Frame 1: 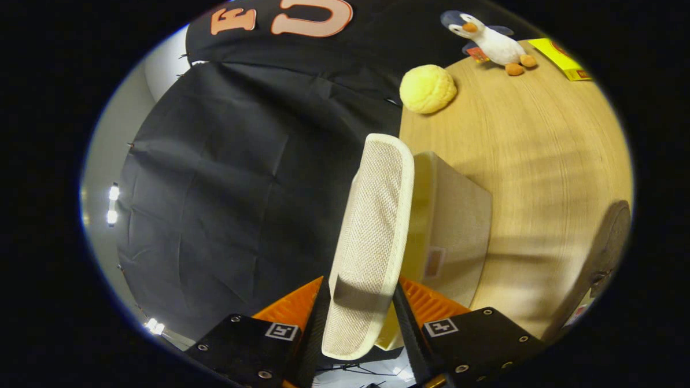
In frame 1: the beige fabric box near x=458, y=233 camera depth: 19.2 centimetres.
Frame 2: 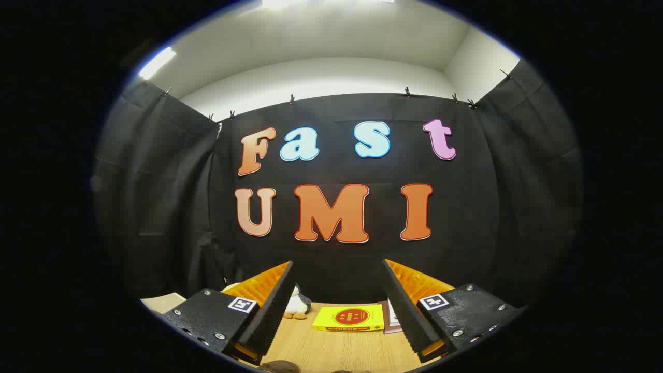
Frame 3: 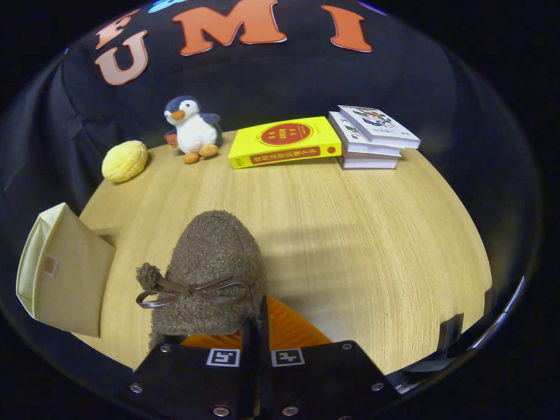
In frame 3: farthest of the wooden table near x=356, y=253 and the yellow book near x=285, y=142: The yellow book.
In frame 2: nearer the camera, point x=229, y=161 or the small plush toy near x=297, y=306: The small plush toy near x=297, y=306.
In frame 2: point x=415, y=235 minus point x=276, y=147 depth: -19.7 centimetres.
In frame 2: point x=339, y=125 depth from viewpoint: 85.3 centimetres.
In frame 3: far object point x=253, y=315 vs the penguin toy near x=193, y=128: The penguin toy near x=193, y=128.
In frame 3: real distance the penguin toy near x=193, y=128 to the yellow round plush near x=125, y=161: 24.3 centimetres.
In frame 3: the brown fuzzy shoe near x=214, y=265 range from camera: 13.2 centimetres.
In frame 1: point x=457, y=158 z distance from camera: 35.2 centimetres.
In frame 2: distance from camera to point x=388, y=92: 86.6 centimetres.
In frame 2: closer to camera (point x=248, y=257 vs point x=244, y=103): Point x=248, y=257.
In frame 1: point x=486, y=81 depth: 27.6 centimetres.
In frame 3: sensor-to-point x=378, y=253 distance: 27.8 centimetres.
